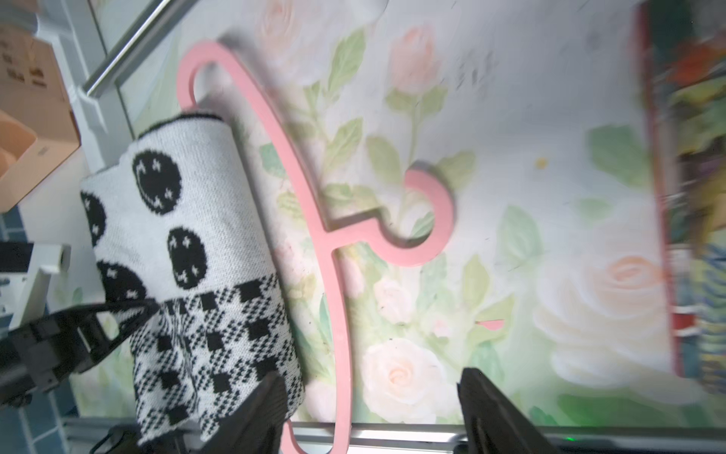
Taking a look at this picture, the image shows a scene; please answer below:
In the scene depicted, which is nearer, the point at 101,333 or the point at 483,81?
the point at 483,81

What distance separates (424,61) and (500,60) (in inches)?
2.25

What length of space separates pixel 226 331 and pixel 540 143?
31.2 centimetres

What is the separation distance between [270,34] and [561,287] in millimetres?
339

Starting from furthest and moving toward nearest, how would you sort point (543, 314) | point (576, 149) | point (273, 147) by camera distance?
1. point (273, 147)
2. point (543, 314)
3. point (576, 149)

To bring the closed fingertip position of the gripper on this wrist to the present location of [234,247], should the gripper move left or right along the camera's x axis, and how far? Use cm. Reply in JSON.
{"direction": "left", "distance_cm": 12.7}

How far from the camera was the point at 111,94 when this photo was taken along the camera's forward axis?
332 mm

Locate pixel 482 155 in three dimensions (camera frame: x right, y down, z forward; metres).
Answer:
(0.093, -0.058, 0.203)

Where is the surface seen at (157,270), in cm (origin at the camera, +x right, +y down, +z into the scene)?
(-23.2, 3.8, 28.5)

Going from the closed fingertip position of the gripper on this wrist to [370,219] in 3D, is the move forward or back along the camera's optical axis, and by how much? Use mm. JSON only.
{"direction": "forward", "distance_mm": 141}

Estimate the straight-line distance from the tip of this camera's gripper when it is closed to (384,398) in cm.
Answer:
20.0

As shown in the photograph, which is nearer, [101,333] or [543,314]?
[543,314]

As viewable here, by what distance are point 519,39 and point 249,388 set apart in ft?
1.176

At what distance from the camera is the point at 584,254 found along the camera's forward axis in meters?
0.188

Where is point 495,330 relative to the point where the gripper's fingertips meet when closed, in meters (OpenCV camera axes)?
(0.109, 0.026, 0.121)

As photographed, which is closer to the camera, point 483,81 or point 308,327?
point 483,81

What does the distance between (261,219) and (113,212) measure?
16.3 centimetres

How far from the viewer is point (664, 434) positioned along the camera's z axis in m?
0.183

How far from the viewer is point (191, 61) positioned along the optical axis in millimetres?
280

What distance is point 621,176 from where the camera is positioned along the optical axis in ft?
0.574

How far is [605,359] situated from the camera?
19.1cm

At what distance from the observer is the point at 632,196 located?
174 millimetres

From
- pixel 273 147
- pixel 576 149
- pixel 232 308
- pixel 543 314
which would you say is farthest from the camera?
pixel 273 147

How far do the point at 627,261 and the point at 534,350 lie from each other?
0.293 feet

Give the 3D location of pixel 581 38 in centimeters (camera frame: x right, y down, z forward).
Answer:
(14.7, -12.4, 17.4)

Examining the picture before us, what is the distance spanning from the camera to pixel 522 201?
0.648ft

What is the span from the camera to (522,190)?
19.7cm
